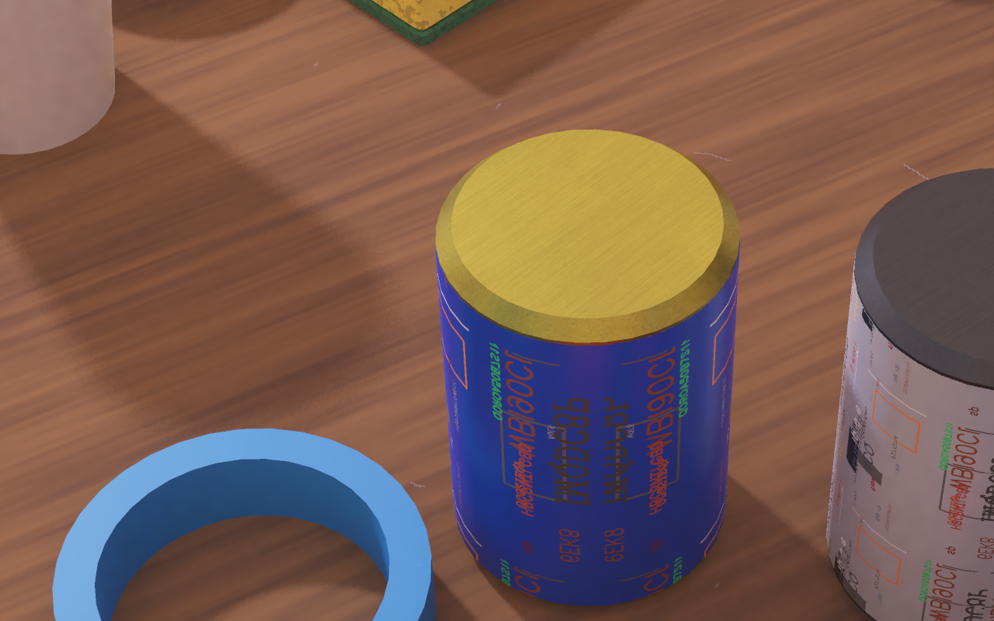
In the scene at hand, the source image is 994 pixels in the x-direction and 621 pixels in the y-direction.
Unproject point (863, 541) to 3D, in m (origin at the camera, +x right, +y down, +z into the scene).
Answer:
(0.093, 0.059, 0.613)

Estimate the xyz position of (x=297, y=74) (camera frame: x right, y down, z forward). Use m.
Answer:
(-0.066, -0.078, 0.795)

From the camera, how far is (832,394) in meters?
0.689

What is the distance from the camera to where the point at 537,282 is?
57.0 centimetres

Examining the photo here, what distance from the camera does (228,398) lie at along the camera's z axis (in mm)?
696

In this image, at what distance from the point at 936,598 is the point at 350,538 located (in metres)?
0.159

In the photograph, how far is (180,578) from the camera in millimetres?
651

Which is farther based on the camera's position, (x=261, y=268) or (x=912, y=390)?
(x=261, y=268)

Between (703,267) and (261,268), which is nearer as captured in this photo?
(703,267)

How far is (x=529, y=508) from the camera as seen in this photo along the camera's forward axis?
0.610 metres

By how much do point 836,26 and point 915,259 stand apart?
247 millimetres

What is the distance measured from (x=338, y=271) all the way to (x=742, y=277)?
0.122 metres

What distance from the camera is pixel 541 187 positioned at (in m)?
0.592

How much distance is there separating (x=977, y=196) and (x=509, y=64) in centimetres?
24.4

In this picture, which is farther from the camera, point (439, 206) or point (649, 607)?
point (439, 206)

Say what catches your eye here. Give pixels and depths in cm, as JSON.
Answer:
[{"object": "can", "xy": [589, 363], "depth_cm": 56.6}]

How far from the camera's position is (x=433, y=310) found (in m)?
0.718

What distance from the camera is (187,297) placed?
0.725 metres
